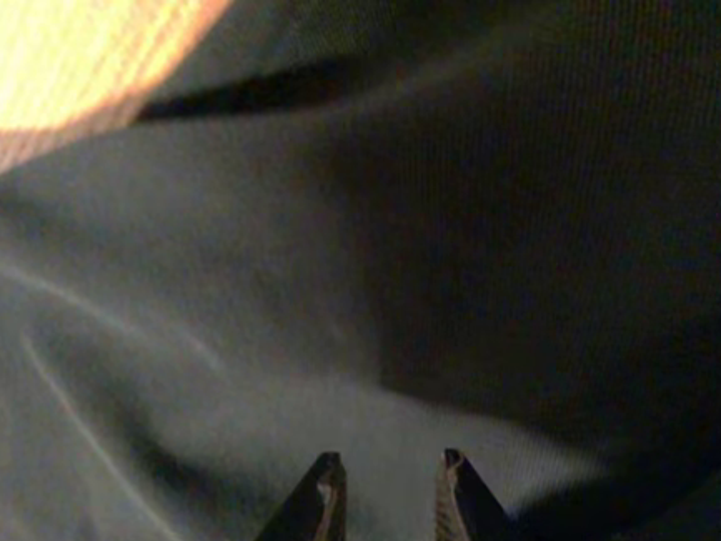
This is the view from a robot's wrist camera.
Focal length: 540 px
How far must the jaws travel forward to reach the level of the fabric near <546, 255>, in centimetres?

roughly 2.1 centimetres

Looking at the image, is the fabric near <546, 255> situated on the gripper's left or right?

right

